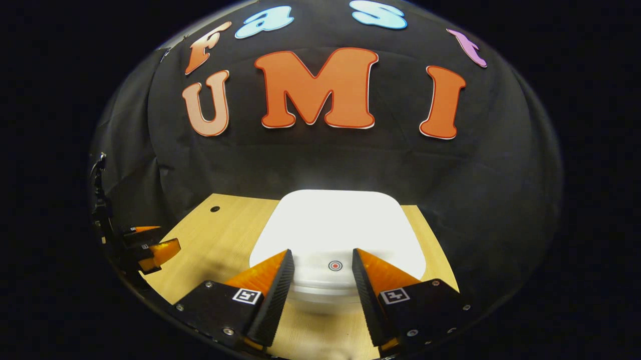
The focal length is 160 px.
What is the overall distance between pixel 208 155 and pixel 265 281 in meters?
0.713

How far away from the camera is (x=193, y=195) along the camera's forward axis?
2.131 ft

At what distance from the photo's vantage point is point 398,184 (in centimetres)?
54.4

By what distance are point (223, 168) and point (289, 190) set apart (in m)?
0.323

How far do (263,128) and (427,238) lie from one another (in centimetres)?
72.8

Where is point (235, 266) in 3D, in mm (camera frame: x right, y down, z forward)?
(-263, 285, 377)

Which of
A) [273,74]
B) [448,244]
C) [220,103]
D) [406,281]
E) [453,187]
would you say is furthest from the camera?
[448,244]

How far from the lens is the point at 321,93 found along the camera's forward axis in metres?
0.369

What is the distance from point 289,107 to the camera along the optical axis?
40.9 centimetres

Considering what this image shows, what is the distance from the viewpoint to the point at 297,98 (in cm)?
38.7

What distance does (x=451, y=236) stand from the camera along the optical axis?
0.547m

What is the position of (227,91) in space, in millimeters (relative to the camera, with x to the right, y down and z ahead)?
(-317, -356, 377)

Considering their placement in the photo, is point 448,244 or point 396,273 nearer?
point 396,273

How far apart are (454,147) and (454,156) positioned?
0.136 feet

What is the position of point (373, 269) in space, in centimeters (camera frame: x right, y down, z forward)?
(4.1, 7.5, 10.5)

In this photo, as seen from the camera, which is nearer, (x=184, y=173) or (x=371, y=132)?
(x=371, y=132)

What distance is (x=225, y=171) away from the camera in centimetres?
62.0

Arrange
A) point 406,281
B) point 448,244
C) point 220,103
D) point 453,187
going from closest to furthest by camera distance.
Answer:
point 406,281 < point 220,103 < point 453,187 < point 448,244

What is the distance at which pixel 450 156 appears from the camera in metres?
0.420

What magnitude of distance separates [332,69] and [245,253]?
661 millimetres

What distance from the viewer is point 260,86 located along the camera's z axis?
36.9 cm

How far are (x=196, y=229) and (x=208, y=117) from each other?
0.518 m
